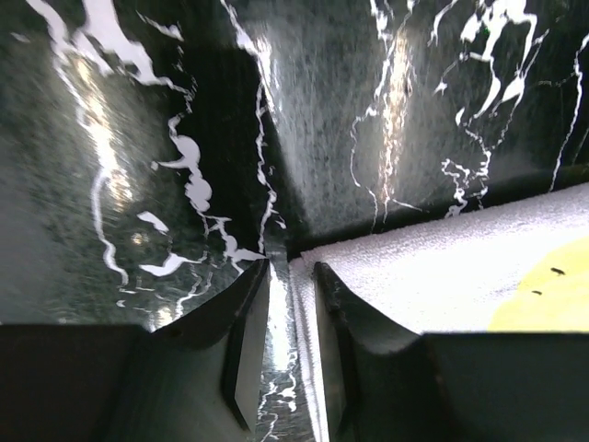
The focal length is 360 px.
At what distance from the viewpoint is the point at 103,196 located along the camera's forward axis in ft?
0.390

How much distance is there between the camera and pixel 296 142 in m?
0.127

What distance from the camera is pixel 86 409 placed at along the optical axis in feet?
0.098

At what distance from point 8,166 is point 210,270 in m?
0.075

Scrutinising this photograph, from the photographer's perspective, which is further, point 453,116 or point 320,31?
point 453,116

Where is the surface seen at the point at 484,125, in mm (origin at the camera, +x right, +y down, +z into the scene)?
(77, -40, 145)

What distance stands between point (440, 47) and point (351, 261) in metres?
0.089

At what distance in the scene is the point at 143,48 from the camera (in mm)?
100

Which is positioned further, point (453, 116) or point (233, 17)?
point (453, 116)

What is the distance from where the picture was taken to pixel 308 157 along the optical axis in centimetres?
13.2

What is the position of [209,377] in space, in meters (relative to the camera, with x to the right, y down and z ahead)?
(-0.012, 0.022, 0.051)

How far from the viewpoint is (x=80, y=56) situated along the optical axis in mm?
97

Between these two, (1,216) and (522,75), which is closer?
(1,216)

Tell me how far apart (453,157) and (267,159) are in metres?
0.079

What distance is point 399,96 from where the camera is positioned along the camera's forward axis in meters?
0.128

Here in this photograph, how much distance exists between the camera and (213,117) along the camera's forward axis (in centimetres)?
11.5

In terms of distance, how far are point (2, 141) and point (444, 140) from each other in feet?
0.495
